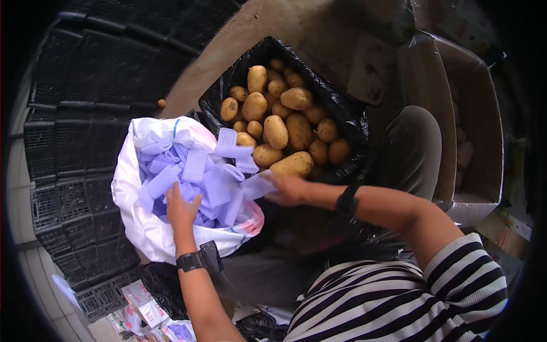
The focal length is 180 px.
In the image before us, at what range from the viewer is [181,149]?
0.467 m

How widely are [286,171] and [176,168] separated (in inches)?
12.31

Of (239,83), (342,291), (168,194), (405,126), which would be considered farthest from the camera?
(239,83)

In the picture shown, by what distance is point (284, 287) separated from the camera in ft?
1.179

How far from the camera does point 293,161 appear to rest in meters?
0.476

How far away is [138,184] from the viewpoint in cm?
39.0

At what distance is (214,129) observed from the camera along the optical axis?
54.3 cm

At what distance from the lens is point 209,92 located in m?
0.530

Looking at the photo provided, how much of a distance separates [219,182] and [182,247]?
0.215 m

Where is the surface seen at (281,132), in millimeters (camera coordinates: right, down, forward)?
(28, -119, 479)

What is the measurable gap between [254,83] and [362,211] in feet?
1.541

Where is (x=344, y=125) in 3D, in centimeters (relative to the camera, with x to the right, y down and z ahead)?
(18.3, -12.5, 39.8)

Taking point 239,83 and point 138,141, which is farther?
point 239,83

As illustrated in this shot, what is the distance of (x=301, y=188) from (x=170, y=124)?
1.254 feet

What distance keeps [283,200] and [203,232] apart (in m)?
0.228

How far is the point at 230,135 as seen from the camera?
52.8 cm

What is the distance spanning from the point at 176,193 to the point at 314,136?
41.4 cm

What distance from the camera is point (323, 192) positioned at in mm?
304

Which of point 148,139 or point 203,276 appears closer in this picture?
point 203,276

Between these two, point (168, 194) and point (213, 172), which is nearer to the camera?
point (168, 194)

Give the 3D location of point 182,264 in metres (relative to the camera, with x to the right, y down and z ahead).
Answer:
(-0.177, 0.176, 0.284)

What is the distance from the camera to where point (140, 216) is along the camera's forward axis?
1.224 ft

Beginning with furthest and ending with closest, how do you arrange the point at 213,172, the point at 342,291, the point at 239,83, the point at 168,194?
1. the point at 239,83
2. the point at 213,172
3. the point at 168,194
4. the point at 342,291
